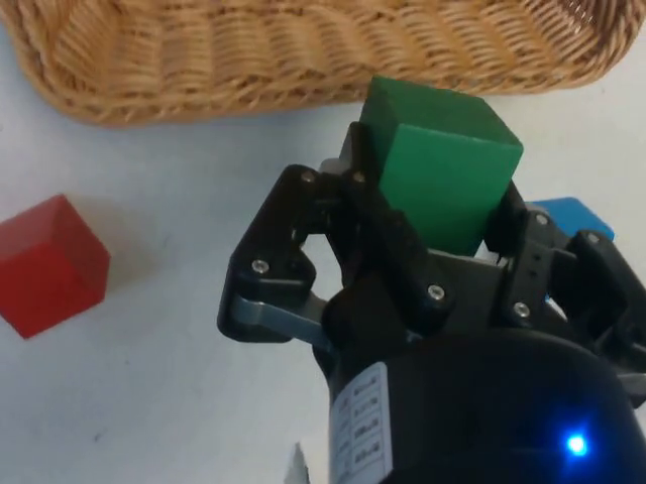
depth of the point at (x=461, y=147)
A rough figure will do.
Roughly 0.19m from the viewpoint.

which one closer to camera, the green block at (x=441, y=159) or the point at (x=619, y=151)?
That's the green block at (x=441, y=159).

For this image, determine the depth of the point at (x=575, y=17). A rough figure will do.
Somewhere near 0.32m.

Distance of the basket at (x=202, y=72) relative to the green block at (x=441, y=159)? A rough figure will do.
roughly 0.15m

The point at (x=287, y=416) further away than the basket at (x=202, y=72)? Write 1 for yes and 0 for no.
1

Camera distance of the point at (x=285, y=161)? A rough figure will do.
I'd say 0.38m.

the point at (x=579, y=137) vs the point at (x=543, y=29), which is further away
The farther one is the point at (x=579, y=137).

